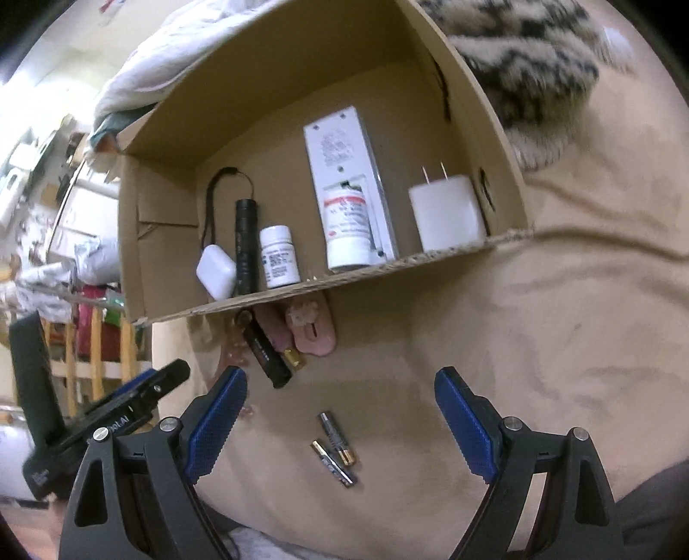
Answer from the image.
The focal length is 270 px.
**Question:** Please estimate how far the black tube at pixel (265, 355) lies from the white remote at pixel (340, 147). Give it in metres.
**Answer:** 0.165 meters.

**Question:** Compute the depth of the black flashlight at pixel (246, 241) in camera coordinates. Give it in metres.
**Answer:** 0.214 meters.

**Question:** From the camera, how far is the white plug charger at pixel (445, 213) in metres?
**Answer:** 0.139 meters.

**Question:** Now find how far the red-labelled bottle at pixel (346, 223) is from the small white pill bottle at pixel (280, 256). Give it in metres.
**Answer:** 0.067 meters.

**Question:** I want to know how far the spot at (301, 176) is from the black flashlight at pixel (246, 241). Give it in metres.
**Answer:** 0.072 meters.

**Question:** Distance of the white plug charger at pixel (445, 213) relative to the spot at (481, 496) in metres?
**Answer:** 0.177 meters.

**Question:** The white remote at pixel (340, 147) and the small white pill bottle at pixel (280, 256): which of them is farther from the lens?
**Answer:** The small white pill bottle.

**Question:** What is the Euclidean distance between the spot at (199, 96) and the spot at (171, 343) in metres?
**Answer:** 0.282 meters.

